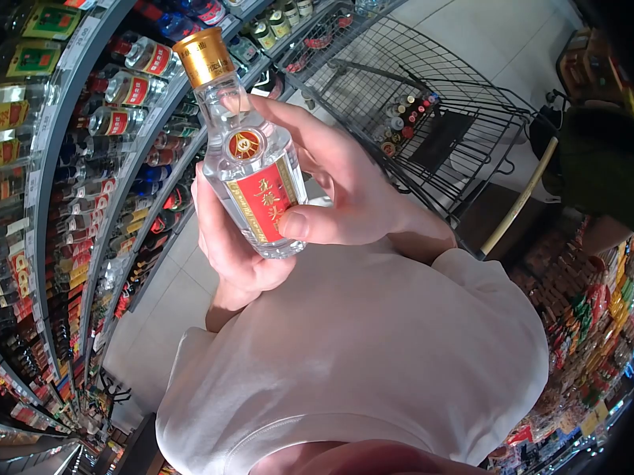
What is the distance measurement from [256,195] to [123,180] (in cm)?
75.3

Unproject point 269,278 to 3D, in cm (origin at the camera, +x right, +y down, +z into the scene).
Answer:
(-4.1, 3.5, 20.9)

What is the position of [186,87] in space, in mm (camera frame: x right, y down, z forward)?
(-348, -419, 506)

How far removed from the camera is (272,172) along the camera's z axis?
0.120 m

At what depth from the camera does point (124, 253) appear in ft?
3.228

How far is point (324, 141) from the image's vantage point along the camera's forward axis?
14.8 centimetres

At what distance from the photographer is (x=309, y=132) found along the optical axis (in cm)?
14.2

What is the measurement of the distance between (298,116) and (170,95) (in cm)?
61.3

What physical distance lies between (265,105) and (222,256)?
116 mm

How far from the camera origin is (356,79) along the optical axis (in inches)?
32.69

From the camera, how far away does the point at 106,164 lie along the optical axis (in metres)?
0.500

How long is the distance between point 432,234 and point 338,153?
0.637ft

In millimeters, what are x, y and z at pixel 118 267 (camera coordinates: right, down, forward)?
(-1082, 166, 1002)

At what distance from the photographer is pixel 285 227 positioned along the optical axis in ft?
0.432

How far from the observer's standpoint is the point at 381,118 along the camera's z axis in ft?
2.918

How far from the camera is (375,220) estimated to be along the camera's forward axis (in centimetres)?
17.4
